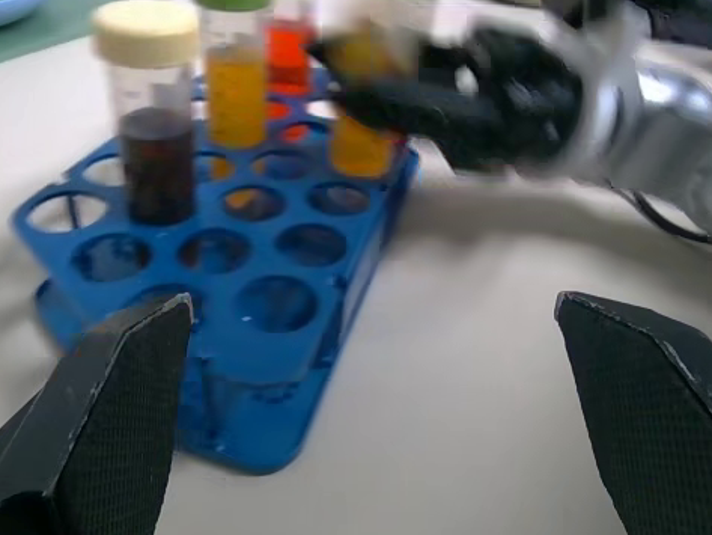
Planning a pinch grasp: is the cream cap narrower than the 2.2cm finger gap?
No

